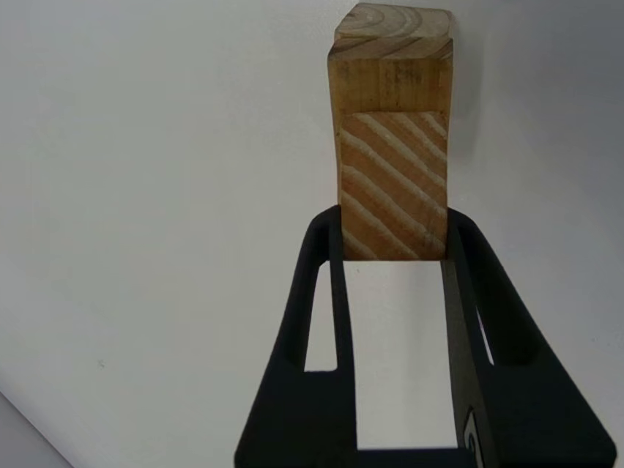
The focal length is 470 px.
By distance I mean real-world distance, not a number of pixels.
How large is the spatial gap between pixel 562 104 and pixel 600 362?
5.04 inches

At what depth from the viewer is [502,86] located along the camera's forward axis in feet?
0.462

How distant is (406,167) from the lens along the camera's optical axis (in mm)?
102

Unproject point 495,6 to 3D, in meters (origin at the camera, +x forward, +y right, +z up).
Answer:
(0.128, 0.051, 0.064)

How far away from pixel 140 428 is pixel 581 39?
1.418 ft

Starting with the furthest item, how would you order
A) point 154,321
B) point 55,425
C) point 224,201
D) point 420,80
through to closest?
1. point 55,425
2. point 154,321
3. point 224,201
4. point 420,80

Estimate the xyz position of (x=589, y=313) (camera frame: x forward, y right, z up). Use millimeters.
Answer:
(184, 115, -33)

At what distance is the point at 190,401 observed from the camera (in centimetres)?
35.7

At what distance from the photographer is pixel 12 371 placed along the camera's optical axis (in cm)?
42.3

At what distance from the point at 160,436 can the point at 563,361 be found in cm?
34.7

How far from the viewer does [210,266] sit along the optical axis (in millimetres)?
244

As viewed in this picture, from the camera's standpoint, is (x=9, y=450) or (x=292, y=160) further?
(x=9, y=450)

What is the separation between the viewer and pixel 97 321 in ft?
1.049

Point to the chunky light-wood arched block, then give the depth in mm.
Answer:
(392, 155), 102 mm

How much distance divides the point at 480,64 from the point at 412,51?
2.01 inches

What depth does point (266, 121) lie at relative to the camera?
17.8 cm

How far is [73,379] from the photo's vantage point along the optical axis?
0.396 m

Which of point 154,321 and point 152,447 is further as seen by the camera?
point 152,447
